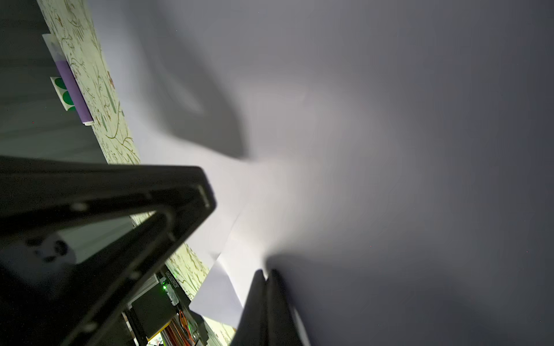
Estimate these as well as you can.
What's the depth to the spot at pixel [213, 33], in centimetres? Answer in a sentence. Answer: In camera coordinates, the spot at pixel [213, 33] has a depth of 6.1 centimetres.
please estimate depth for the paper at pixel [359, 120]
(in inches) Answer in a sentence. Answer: The paper at pixel [359, 120] is at a depth of 1.7 inches.
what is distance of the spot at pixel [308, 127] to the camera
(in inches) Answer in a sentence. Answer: Measured from the camera, the spot at pixel [308, 127] is 2.0 inches away.
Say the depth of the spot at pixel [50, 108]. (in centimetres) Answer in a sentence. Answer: The spot at pixel [50, 108] lies at roughly 38.6 centimetres from the camera.
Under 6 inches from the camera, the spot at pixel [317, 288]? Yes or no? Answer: Yes.
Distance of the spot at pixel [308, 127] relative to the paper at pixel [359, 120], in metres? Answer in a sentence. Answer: The Euclidean distance from the paper at pixel [359, 120] to the spot at pixel [308, 127] measures 0.013 metres.
